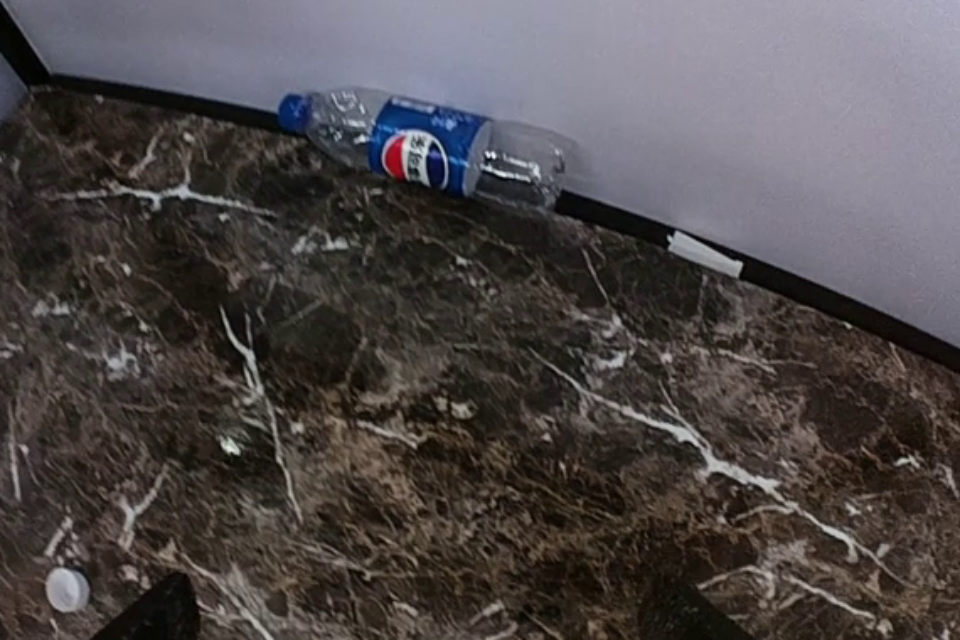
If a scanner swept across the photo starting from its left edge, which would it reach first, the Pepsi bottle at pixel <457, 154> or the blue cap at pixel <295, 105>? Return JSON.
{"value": "the blue cap"}
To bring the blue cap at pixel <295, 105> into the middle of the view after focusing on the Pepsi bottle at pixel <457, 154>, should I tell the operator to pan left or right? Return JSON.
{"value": "left"}
